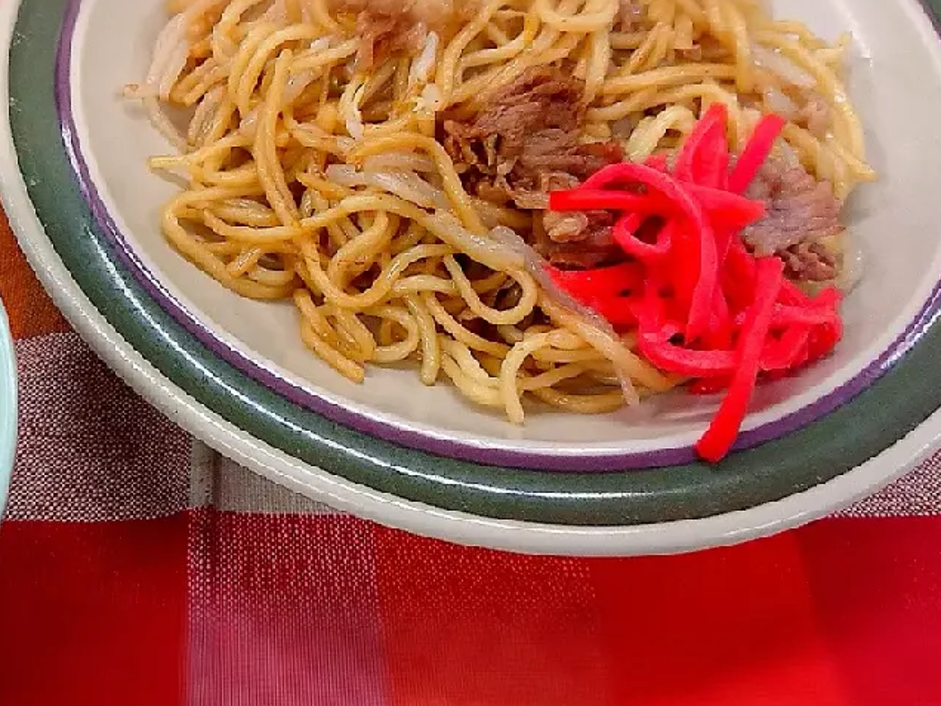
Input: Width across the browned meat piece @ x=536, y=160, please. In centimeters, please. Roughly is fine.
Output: The physical width of the browned meat piece @ x=536, y=160 comes out to 4 cm.
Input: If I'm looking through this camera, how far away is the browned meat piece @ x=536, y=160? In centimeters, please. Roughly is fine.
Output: The camera sees the browned meat piece @ x=536, y=160 at a depth of 34 cm.
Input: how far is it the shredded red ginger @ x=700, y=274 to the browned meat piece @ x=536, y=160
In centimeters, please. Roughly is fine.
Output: From the shredded red ginger @ x=700, y=274 to the browned meat piece @ x=536, y=160 it is 5 cm.
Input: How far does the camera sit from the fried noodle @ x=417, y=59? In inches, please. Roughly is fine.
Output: The camera is separated from the fried noodle @ x=417, y=59 by 14 in.
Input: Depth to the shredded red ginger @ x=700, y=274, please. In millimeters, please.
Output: The z-distance from the camera to the shredded red ginger @ x=700, y=274 is 315 mm.
